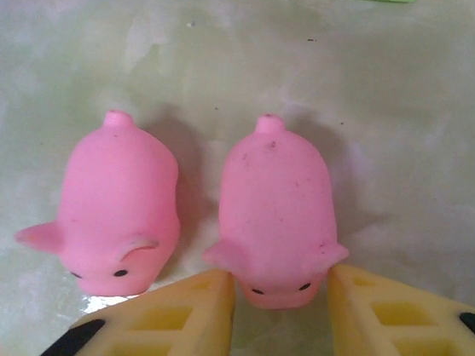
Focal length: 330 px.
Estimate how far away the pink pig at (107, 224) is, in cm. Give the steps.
True size ~ 3.9 cm
Edge pixels: (73, 274), (162, 144)
Apparent size = sqrt((162 - 73)**2 + (274 - 144)**2) = 158 px
Depth = focal length * true size / apparent size = 330 * 3.9 / 158 = 8.1 cm
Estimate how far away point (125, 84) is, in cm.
11.6
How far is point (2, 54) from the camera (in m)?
0.123
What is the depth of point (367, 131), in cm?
10.5
